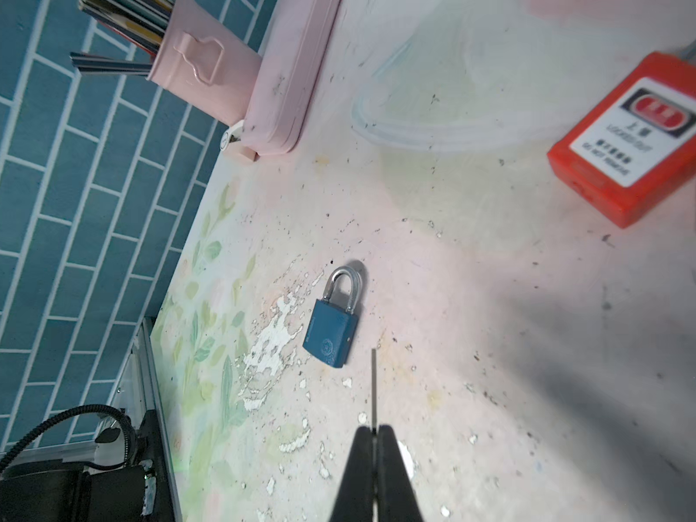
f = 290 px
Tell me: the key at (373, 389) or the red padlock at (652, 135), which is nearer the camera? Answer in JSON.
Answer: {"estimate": "red padlock"}
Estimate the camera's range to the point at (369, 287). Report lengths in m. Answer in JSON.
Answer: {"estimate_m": 0.201}
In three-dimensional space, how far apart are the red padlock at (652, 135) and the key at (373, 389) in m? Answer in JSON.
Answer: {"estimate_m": 0.163}
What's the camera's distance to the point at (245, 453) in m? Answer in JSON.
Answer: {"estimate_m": 0.260}
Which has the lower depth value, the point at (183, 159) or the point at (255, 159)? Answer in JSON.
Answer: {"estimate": "point at (255, 159)"}
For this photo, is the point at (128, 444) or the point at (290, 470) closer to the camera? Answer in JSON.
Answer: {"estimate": "point at (290, 470)"}
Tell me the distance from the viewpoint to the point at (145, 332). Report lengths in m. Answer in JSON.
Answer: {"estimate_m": 0.575}
